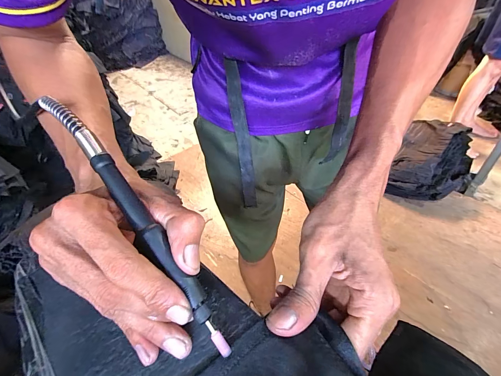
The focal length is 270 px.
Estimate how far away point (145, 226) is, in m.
0.17
